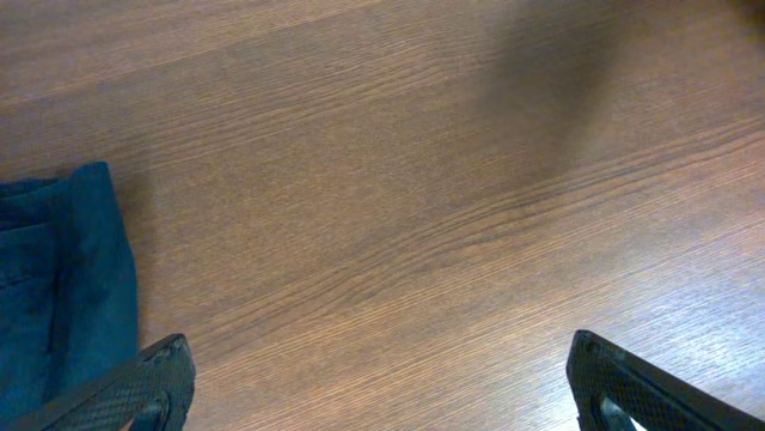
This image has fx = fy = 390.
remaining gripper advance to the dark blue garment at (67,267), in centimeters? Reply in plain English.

16.8 cm or so.

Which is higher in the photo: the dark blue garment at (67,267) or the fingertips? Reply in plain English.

In the photo, the dark blue garment at (67,267) appears higher than the fingertips.

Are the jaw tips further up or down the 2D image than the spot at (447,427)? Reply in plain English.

The jaw tips are further up in the 2D image.

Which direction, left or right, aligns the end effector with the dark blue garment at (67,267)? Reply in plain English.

For the dark blue garment at (67,267), it's left.

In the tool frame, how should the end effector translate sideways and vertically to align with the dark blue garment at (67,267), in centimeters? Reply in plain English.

It's 23.5 cm to the left and 8.8 cm down in the gripper's frame.

